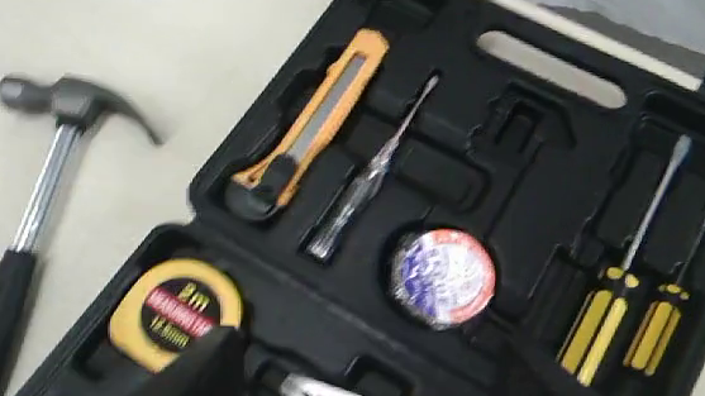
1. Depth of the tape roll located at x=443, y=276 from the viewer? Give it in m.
0.303 meters
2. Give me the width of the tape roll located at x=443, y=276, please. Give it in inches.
1.9 inches
